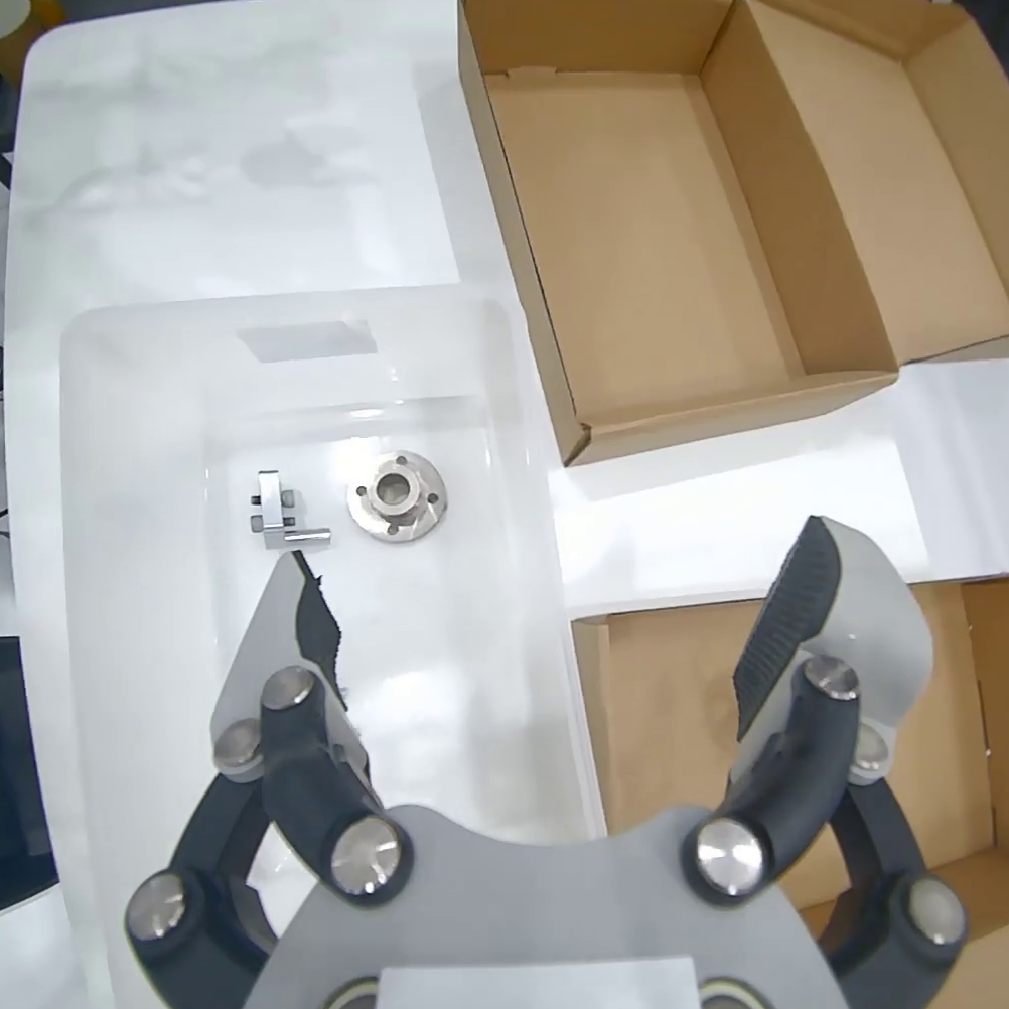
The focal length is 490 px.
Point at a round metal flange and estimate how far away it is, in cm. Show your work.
Pixel: (404, 500)
Edges: (364, 529), (436, 469)
Size in the image = √((436 − 364)² + (529 − 469)²) = 94 px
Physical size ≈ 5.4 cm
Depth = focal length × physical size ÷ size in the image = 490 × 5.4 ÷ 94 = 28.1 cm
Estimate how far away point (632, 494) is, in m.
0.321
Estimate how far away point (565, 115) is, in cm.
35.6
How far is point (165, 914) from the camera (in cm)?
6.0
